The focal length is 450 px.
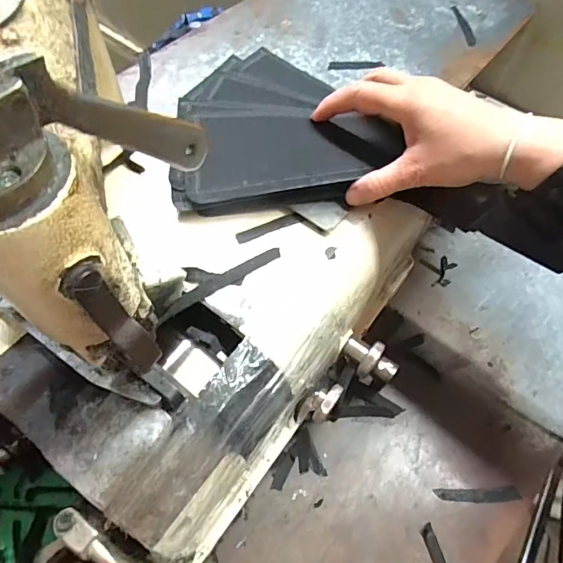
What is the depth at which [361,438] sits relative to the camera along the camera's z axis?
0.40 m

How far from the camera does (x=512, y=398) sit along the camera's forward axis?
0.42 metres

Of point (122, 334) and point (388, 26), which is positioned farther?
point (388, 26)

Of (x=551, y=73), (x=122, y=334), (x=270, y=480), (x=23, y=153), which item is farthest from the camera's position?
(x=551, y=73)

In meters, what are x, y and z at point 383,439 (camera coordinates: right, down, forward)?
(0.092, 0.141, 0.400)

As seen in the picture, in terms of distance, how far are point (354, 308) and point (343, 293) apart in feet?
0.09

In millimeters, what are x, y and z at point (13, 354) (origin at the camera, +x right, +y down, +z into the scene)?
(-169, 46, 282)

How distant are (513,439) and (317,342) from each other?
225 mm

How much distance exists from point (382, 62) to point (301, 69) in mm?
83

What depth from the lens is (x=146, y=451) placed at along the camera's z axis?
0.852 ft

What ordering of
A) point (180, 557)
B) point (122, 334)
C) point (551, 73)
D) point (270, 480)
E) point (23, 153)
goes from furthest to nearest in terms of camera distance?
point (551, 73)
point (270, 480)
point (180, 557)
point (122, 334)
point (23, 153)

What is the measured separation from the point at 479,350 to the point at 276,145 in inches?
11.18

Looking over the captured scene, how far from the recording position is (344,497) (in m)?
0.38

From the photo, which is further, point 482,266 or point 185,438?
point 482,266

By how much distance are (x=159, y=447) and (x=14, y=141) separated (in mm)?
191

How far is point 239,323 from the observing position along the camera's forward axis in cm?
30.0

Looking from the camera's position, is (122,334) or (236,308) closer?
(122,334)

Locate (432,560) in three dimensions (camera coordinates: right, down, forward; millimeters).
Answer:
(121, 223, 356)

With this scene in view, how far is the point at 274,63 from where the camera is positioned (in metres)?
0.42

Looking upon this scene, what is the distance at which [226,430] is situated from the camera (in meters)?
0.28

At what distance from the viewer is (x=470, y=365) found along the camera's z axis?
434 mm

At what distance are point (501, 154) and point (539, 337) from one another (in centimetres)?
25.5

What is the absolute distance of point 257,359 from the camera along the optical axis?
0.29 m
